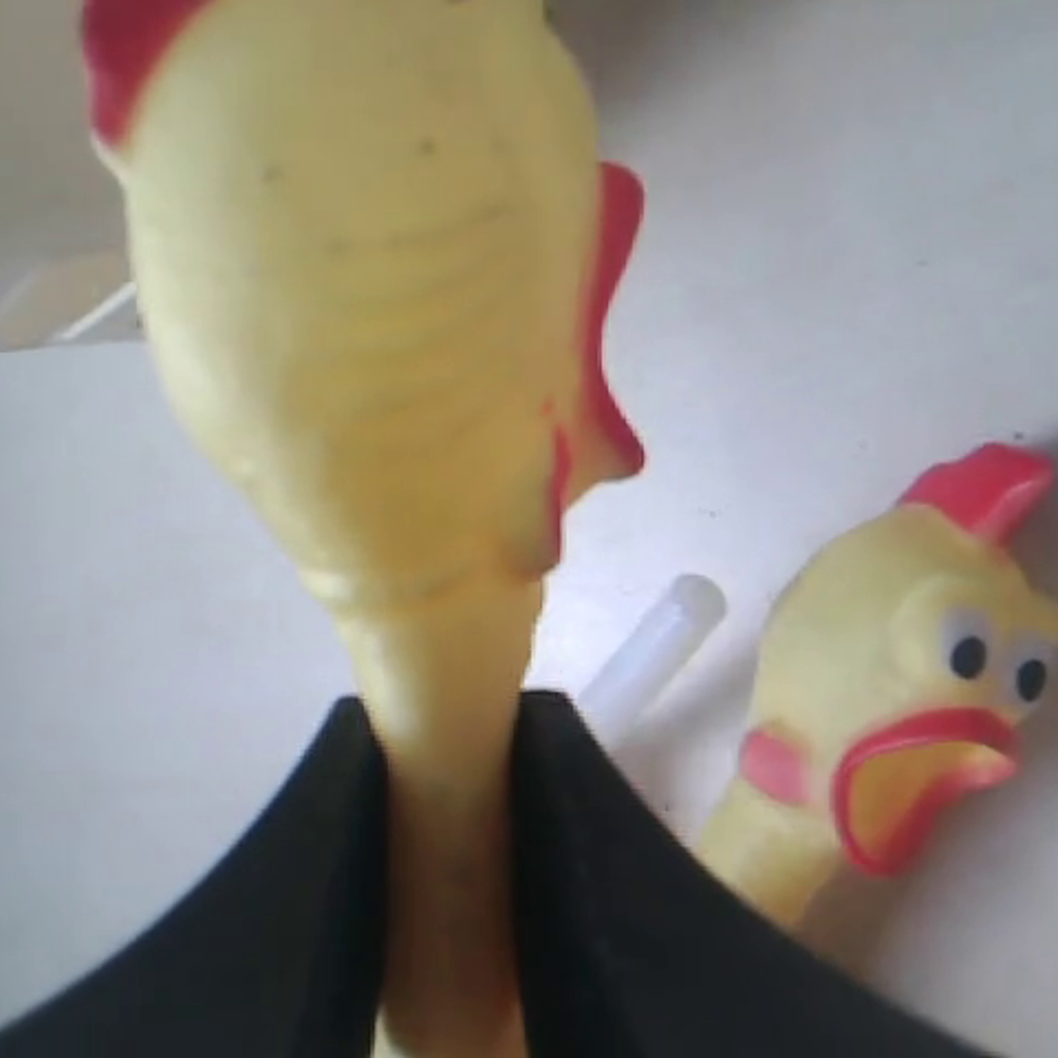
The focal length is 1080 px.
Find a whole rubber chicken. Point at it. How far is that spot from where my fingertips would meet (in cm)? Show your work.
Where the fingertips would meet: at (447, 771), depth ≈ 12.0 cm
Whole rubber chicken: at (911, 644), depth ≈ 17.1 cm
Ahead = object depth - fingertip depth = 17.1 - 12.0 = 5.1 cm
Right of the fingertips ≈ 7.2 cm
Down from the fingertips ≈ -0.7 cm
Total distance = √(ahead² + right² + down²) = √(5.1² + 7.2² + (-0.7)²) = 8.9 cm
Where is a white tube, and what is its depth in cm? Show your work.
Location: (686, 616)
Opposite edges: (628, 638), (674, 676)
Size in the image = √((674 - 628)² + (676 - 638)²) = 60 px
Actual size ≈ 1.4 cm
Depth = focal length · actual size / size in the image = 1080 · 1.4 / 60 = 25.2 cm
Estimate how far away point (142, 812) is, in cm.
53.0
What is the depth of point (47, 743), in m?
0.63
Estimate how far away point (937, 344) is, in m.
0.21
